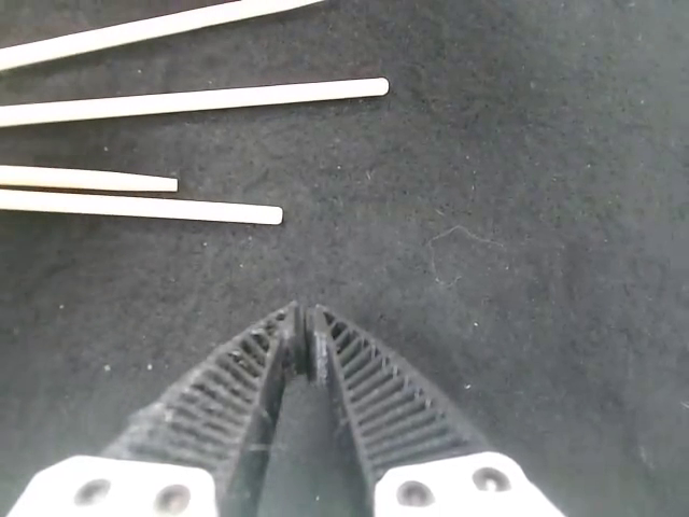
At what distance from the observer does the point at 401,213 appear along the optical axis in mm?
172

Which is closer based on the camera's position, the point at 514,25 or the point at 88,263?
the point at 88,263

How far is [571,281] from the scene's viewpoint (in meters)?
0.177

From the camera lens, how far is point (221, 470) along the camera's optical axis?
81mm

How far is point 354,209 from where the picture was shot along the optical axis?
0.169 m

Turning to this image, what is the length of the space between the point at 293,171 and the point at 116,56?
0.071 m

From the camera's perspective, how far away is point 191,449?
0.085 m

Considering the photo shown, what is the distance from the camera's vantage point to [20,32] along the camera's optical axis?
163 mm

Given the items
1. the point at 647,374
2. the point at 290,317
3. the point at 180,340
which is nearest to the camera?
the point at 290,317

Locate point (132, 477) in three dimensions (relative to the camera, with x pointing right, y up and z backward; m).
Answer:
(-0.031, -0.034, -0.074)

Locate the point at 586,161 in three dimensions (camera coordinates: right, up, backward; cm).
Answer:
(9.6, 3.5, -19.1)

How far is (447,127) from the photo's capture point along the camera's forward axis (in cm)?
18.3

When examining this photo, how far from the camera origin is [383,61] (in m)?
0.185

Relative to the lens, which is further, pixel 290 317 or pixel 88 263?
pixel 88 263

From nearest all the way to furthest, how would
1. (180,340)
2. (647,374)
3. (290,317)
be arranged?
(290,317) → (180,340) → (647,374)

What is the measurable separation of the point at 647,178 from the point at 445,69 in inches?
3.57

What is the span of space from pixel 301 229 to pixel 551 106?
0.370 ft

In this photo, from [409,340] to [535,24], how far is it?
0.141 metres

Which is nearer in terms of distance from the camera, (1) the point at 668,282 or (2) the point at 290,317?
(2) the point at 290,317

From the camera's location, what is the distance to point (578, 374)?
0.170 m

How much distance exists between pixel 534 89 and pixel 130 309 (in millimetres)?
169

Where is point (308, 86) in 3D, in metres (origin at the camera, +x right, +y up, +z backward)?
(-0.011, 0.059, -0.177)
